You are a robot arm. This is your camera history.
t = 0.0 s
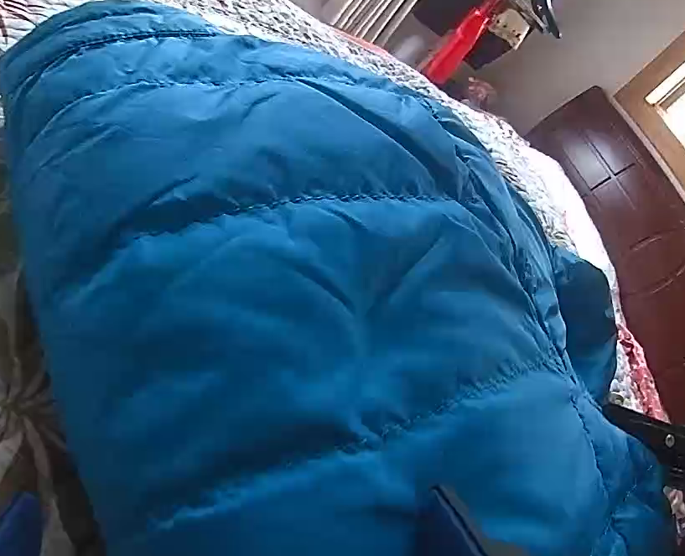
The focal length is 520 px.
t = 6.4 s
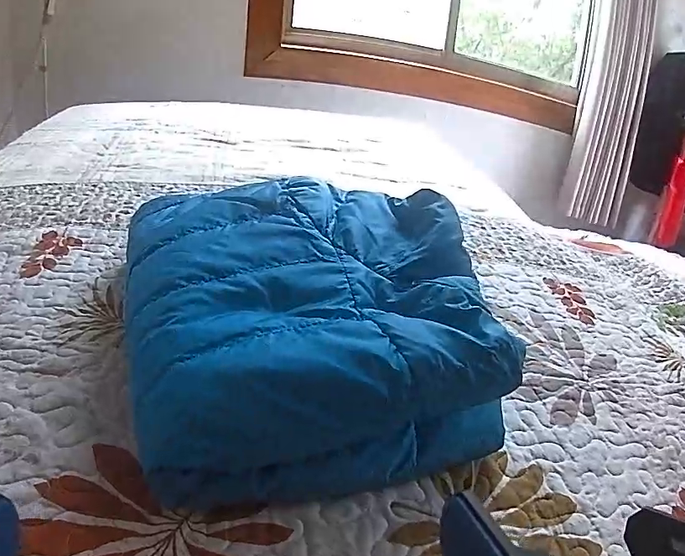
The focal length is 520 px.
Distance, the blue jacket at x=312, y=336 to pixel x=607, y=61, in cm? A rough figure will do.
226

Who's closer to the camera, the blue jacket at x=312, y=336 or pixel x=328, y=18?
blue jacket at x=312, y=336

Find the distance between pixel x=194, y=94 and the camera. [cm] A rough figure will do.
191

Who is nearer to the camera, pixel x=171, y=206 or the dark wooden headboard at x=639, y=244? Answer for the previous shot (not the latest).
pixel x=171, y=206

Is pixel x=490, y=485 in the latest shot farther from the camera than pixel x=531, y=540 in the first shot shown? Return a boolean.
True

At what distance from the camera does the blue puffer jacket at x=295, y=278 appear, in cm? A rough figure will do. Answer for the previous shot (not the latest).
12

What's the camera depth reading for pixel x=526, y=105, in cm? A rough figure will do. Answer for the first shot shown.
259

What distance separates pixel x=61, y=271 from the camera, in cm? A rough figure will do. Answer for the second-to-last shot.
12

